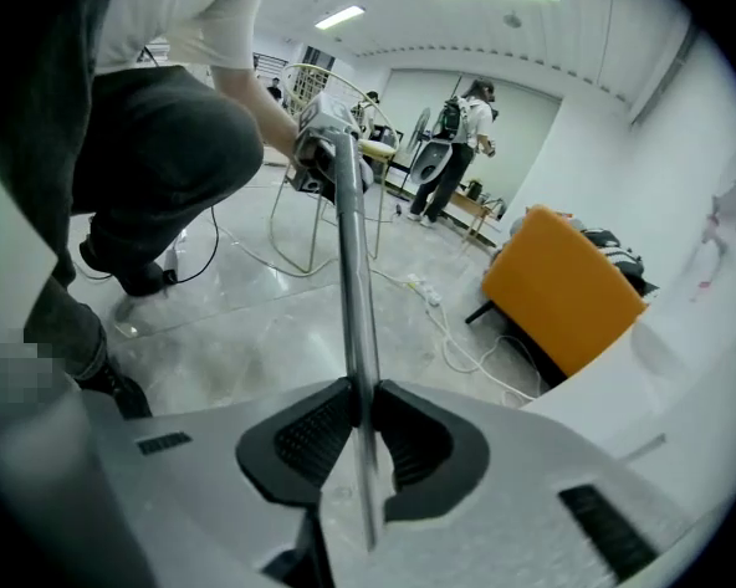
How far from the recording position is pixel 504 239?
231.0 cm

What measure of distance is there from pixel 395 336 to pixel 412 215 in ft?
5.38

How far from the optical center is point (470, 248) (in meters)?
1.94

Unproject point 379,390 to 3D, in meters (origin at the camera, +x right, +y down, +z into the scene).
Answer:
(0.007, 0.056, 0.101)

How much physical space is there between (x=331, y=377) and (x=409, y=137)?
165.47 inches

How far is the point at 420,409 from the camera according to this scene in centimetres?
7.4

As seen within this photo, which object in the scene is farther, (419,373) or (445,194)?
(445,194)

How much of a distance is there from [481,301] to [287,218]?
3.884 ft

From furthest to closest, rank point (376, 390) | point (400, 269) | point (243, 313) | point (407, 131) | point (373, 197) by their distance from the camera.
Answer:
point (407, 131) > point (373, 197) > point (400, 269) > point (243, 313) > point (376, 390)

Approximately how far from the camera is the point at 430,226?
1.90 m

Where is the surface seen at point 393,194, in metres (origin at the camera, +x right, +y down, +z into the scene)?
(0.417, -1.607, 2.790)

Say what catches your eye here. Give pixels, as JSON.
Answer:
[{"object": "handle", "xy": [354, 274]}]

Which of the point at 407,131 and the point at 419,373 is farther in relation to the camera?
the point at 407,131

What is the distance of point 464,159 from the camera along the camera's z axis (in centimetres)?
139.2

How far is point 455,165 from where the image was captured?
57.38 inches

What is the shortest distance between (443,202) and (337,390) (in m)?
2.06

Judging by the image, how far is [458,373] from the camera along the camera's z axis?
1.766ft

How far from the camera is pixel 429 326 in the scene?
2.163 ft
